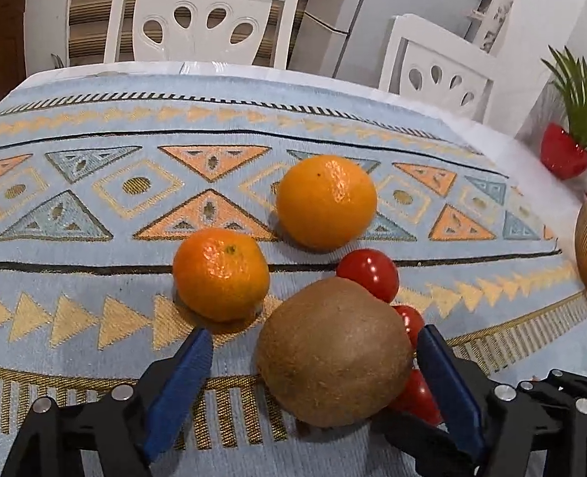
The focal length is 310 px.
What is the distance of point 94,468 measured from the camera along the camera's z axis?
77 mm

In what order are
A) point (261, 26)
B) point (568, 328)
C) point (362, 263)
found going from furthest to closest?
1. point (261, 26)
2. point (568, 328)
3. point (362, 263)

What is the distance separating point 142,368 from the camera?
0.113 metres

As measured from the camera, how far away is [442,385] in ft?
0.275

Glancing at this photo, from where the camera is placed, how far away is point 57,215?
0.493ft

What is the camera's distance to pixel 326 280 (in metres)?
0.123

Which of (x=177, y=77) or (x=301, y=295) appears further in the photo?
(x=177, y=77)

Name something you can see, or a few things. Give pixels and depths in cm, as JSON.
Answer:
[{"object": "brown fuzzy kiwi", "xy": [335, 353], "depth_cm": 9.6}, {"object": "table", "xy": [61, 279], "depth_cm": 12.7}]

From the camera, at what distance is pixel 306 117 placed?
29.2cm

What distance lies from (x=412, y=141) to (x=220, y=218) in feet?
0.787

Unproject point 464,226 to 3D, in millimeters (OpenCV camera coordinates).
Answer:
(147, -11, 240)

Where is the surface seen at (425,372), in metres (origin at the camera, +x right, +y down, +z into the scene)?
(0.048, 0.049, 0.098)

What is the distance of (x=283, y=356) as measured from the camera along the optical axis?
0.330ft

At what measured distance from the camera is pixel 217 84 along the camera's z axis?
33.5 centimetres

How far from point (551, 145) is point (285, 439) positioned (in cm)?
84.5

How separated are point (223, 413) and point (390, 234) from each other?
157 millimetres

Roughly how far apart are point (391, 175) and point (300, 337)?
0.656 ft

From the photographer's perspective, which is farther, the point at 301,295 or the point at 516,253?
the point at 516,253
